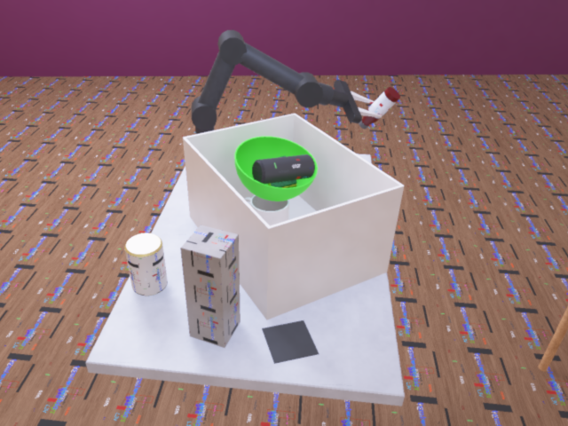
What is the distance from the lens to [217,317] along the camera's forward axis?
85.9cm

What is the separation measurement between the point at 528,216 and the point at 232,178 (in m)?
1.95

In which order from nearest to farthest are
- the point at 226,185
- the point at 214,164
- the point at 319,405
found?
the point at 226,185, the point at 214,164, the point at 319,405

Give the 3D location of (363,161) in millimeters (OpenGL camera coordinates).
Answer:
(167, 107, -1052)

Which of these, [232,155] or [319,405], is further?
[319,405]

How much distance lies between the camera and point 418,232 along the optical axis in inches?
97.04

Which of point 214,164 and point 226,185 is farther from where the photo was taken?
point 214,164

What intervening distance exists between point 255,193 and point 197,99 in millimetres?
443

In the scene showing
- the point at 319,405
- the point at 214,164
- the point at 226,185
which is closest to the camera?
the point at 226,185

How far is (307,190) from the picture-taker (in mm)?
1288

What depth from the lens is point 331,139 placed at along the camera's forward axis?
113.3 centimetres

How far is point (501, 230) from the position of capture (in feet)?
8.23

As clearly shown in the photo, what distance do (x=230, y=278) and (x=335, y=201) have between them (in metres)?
0.43

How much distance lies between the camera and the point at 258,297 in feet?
3.17

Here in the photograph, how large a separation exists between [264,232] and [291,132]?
481 mm

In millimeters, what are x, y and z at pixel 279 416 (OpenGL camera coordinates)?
(-16, -656, -1597)

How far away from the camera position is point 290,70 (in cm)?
128.7

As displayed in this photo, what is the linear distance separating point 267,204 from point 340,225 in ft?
0.97

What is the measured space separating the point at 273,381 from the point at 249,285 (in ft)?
0.69

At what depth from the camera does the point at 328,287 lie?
101.1 centimetres

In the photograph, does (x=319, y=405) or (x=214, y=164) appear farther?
(x=319, y=405)

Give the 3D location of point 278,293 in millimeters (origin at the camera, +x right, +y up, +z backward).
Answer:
(-11, -152, -937)

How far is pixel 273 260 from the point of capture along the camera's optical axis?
88.4 cm
